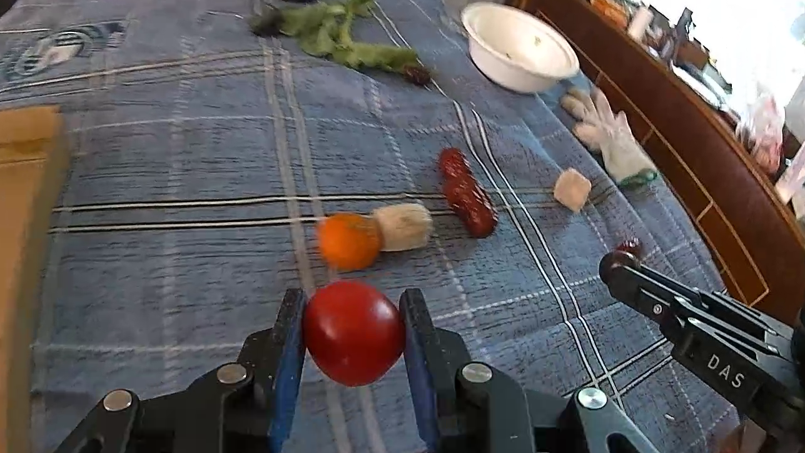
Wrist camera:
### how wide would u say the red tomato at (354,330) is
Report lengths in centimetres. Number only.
2.7

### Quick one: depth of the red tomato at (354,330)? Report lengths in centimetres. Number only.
10.0

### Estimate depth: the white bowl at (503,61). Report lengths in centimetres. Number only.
36.7

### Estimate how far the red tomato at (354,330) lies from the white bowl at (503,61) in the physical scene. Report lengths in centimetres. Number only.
35.9

